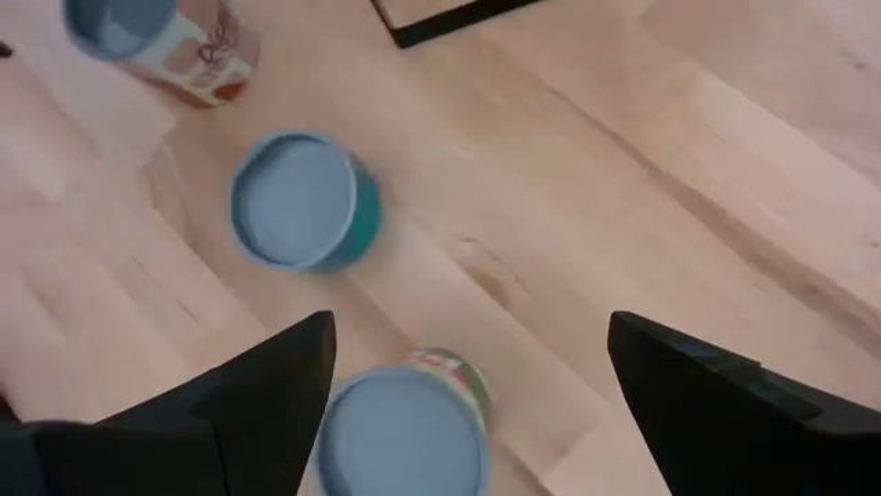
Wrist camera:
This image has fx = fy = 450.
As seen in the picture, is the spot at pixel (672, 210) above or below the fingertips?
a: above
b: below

a

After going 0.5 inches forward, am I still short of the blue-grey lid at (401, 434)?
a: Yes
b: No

a

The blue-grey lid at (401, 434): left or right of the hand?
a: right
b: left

b

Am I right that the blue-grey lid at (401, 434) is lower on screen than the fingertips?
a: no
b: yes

b

